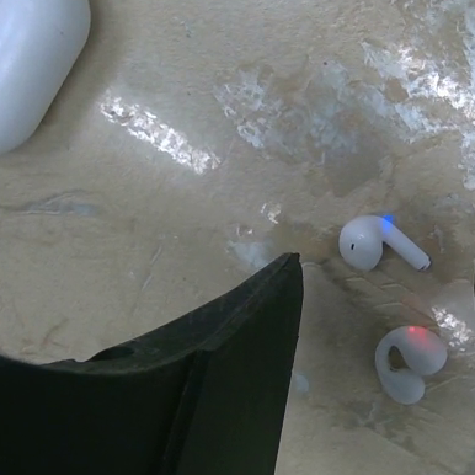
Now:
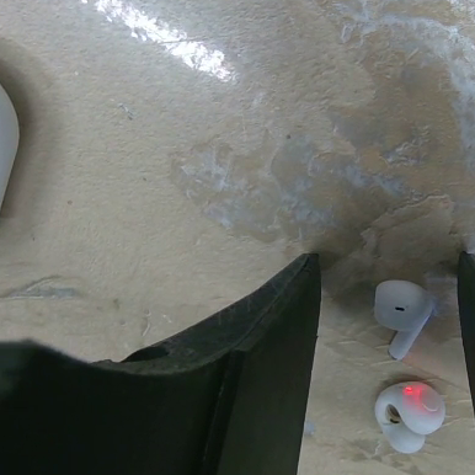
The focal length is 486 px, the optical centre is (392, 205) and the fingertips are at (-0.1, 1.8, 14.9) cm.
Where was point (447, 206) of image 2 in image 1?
[457, 138]
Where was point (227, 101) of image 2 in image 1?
[276, 27]
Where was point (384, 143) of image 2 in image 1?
[407, 74]
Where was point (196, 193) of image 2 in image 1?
[233, 111]
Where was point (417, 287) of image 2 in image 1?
[426, 221]
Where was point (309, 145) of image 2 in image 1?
[342, 73]
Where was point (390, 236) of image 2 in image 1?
[405, 165]
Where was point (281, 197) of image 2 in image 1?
[310, 120]
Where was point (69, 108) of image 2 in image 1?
[135, 23]
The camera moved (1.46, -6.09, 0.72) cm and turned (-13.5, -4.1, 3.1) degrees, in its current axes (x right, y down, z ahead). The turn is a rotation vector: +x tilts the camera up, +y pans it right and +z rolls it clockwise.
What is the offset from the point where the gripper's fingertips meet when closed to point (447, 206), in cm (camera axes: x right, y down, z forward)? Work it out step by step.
In image 1: (457, 138)
Lens distortion: small
With the camera's turn undone = (457, 138) rotated by (13.5, 4.1, -3.1) degrees = (491, 9)
Shift in y = 9 - 206 = -197 px
Pixels from centre = 9 - 205 = -196 px
Depth = (focal length * move down - pixels from centre * move ahead) / shift = (486 * (-6.09) - (-196) * 0.72) / (-197) = (-2959.74 - (-141.12)) / (-197) = -2818.62 / (-197) = 14.3 cm
Right of the camera = (x - centre x) * depth / focal length = (447 - 392) * 14.3 / 486 = 1.6 cm
Down from the camera = (y - centre y) * depth / focal length = (206 - 205) * 14.3 / 486 = 0.0 cm
Offset = (right, down, depth) - fingertips = (1.6, 0.0, 14.3) - (-0.1, 1.8, 14.9) = (1.7, -1.8, -0.6) cm
Would the fingertips close on that exact spot? maybe
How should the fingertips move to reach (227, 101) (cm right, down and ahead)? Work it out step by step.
In image 1: (276, 27)
Lens distortion: small
With the camera's turn undone = (276, 27) rotated by (13.5, 4.1, -3.1) degrees = (287, -107)
Shift in y = -107 - 101 = -208 px
Pixels from centre = -107 - 205 = -312 px
Depth = (focal length * move down - pixels from centre * move ahead) / shift = (486 * (-6.09) - (-312) * 0.72) / (-208) = (-2959.74 - (-224.64)) / (-208) = -2735.1 / (-208) = 13.1 cm
Right of the camera = (x - centre x) * depth / focal length = (227 - 392) * 13.1 / 486 = -4.4 cm
Down from the camera = (y - centre y) * depth / focal length = (101 - 205) * 13.1 / 486 = -2.8 cm
Offset = (right, down, depth) - fingertips = (-4.4, -2.8, 13.1) - (-0.1, 1.8, 14.9) = (-4.3, -4.6, -1.8) cm
Would the fingertips close on that exact spot? no
